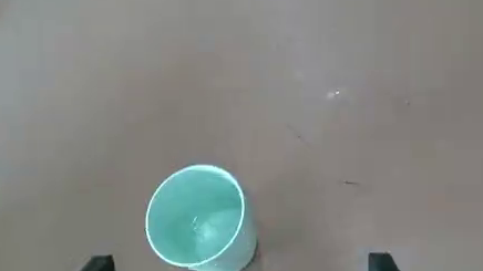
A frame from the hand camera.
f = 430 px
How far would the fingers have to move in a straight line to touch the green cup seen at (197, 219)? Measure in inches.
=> 9.0
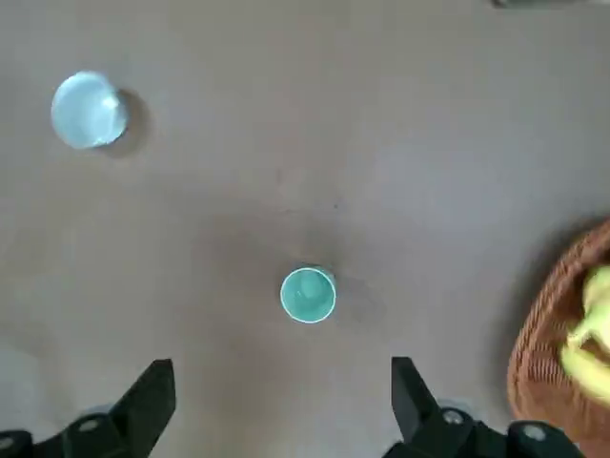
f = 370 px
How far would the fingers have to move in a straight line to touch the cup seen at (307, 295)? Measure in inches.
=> 16.5
